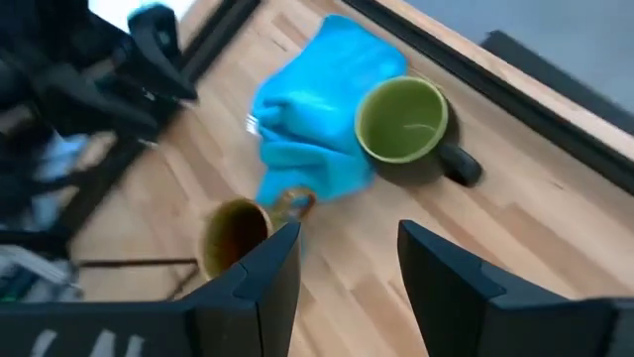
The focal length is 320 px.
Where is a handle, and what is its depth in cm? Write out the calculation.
Position in the image: (463, 169)
Endpoints: (439, 152), (479, 179)
Size in pixels = sqrt((479 - 439)**2 + (179 - 152)**2) = 48 px
Real size ~ 4.3 cm
Distance from the camera = focal length * real size / size in pixels = 320 * 4.3 / 48 = 28.7 cm
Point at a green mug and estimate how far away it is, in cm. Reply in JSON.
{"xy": [406, 120], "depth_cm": 36.2}
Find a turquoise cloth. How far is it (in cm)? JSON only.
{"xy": [307, 100], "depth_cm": 44.4}
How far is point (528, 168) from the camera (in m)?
0.340
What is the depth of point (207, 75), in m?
0.605
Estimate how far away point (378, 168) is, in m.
0.321
